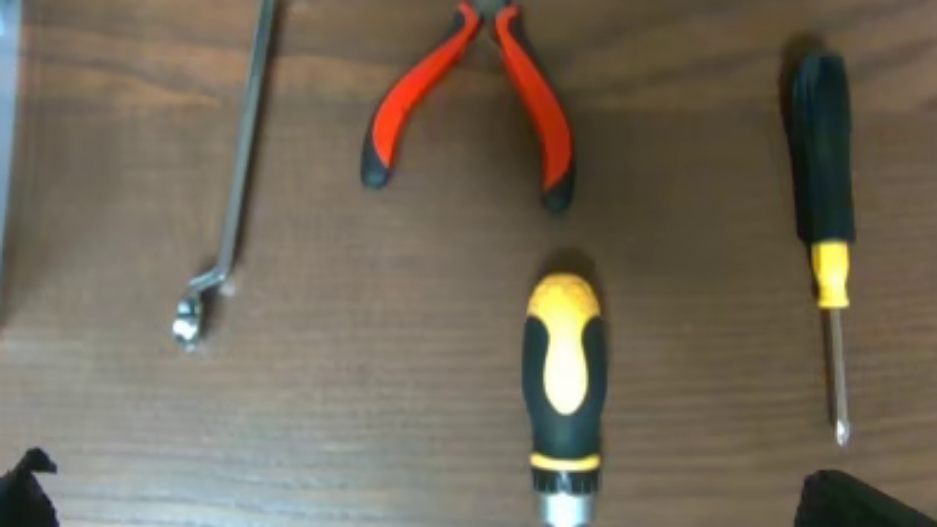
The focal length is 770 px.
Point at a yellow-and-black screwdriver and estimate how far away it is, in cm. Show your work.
Location: (563, 319)
Edges: (532, 446), (598, 446)
Apparent span = 598 - 532 = 66 px
Physical span ~ 2.3 cm
Distance = focal length * physical span / apparent span = 770 * 2.3 / 66 = 26.8 cm
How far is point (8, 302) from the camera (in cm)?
29.4
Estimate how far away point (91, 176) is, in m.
0.30
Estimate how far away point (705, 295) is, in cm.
29.5
